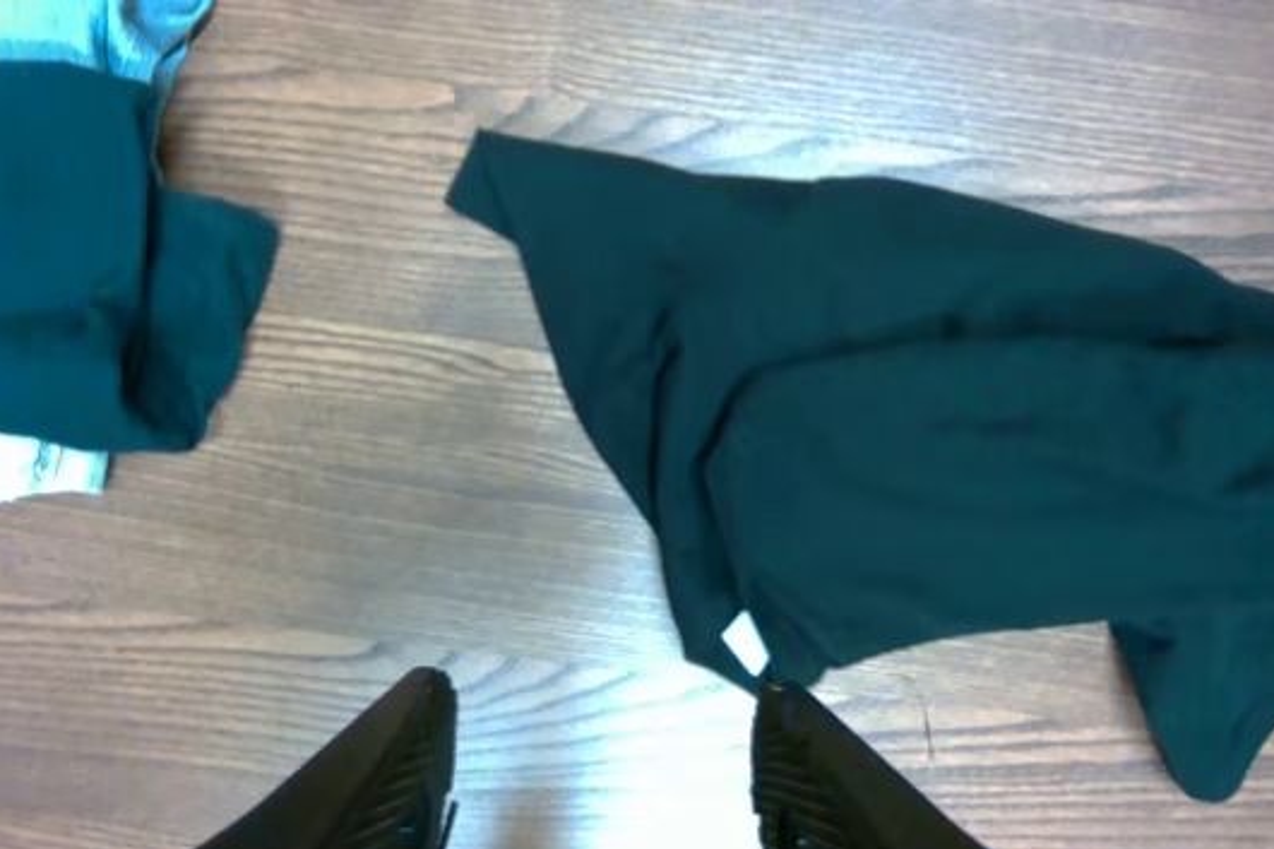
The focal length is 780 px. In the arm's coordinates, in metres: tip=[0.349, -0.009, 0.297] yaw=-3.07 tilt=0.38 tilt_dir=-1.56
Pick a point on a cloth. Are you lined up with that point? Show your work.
Cloth: at (56, 285)
Where the gripper would land: (593, 454)
Gap right in the image ≈ -0.230 m
Gap up in the image ≈ 0.077 m
Image right, in the arm's axes = (cos(yaw), sin(yaw)) = (cos(-3.07), sin(-3.07)) = (-0.997, -0.072)
Image up, in the arm's axes = (-sin(yaw), cos(yaw)) = (0.072, -0.997)
Move = gap right × image right + gap up × image up = -0.230 × (-0.997, -0.072) + 0.077 × (0.072, -0.997) = (0.235, -0.060) m
New position = tip + move = (0.349, -0.009) + (0.235, -0.060) = (0.584, -0.069) m
Distance to move = √(0.235² + (-0.060)²) = 0.243 m
Lined up (within 0.02 m)? 0.243 ≥ 0.02, so no
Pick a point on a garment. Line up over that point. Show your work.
Garment: at (957, 422)
Where the gripper would land: (593, 454)
Gap right in the image ≈ 0.176 m
Gap up in the image ≈ 0.019 m
Image right, in the arm's axes = (cos(yaw), sin(yaw)) = (cos(-3.07), sin(-3.07)) = (-0.997, -0.072)
Image up, in the arm's axes = (-sin(yaw), cos(yaw)) = (0.072, -0.997)
Move = gap right × image right + gap up × image up = 0.176 × (-0.997, -0.072) + 0.019 × (0.072, -0.997) = (-0.174, -0.032) m
New position = tip + move = (0.349, -0.009) + (-0.174, -0.032) = (0.175, -0.041) m
Distance to move = √((-0.174)² + (-0.032)²) = 0.177 m
Lined up already (within 0.02 m)? 0.177 ≥ 0.02, so no
